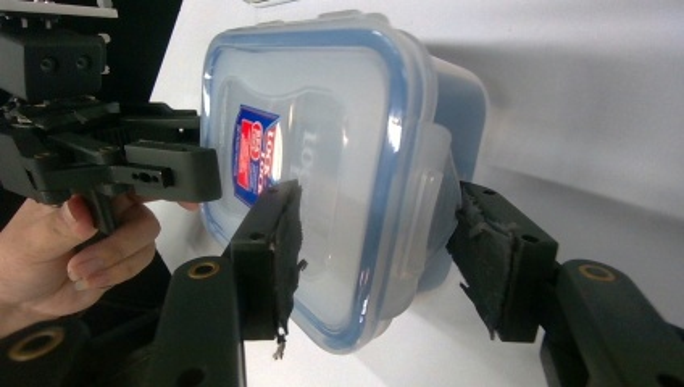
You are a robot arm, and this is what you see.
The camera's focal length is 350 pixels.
Can you tell how far pixel (x=512, y=231) is from the camera, in millimetres? Reply in plain English.
As far as I can tell, pixel (x=512, y=231) is 71mm from the camera.
Can you tell how far the white tabletop at (x=583, y=97) is from the camera, in millimetres? Reply in plain English.
As far as I can tell, the white tabletop at (x=583, y=97) is 109mm from the camera.
Can you tell how far pixel (x=626, y=52) is from the camera, in millimetres? Reply in plain English.
As far as I can tell, pixel (x=626, y=52) is 103mm from the camera.
Can you tell how far pixel (x=100, y=218) is from the camera, in millimetres? Reply in plain English.
As far as I can tell, pixel (x=100, y=218) is 177mm from the camera.
Can you tell how far pixel (x=213, y=194) is from the camera, in millimetres? Reply in plain English.
As far as I can tell, pixel (x=213, y=194) is 152mm from the camera.
